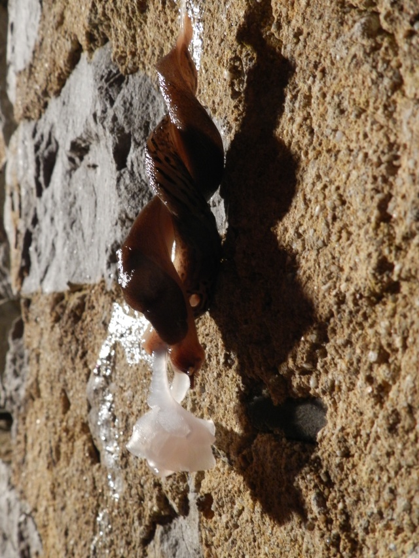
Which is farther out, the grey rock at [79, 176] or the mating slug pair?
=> the grey rock
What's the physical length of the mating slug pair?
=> 9.4 cm
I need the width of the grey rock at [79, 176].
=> 5.4 cm
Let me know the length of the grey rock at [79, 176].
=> 9.6 cm
